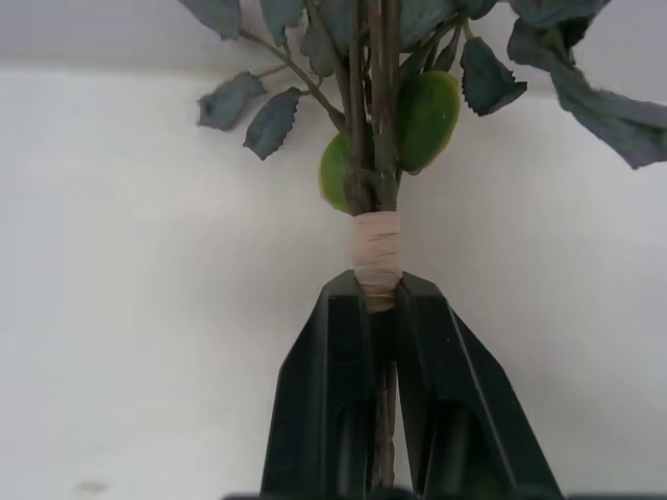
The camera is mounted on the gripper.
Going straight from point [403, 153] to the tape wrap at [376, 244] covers 2.2 centimeters.
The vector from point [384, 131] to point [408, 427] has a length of 6.1 centimeters.
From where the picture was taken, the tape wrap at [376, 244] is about 8.9 centimeters away.
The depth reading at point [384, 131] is 9.1 centimeters.
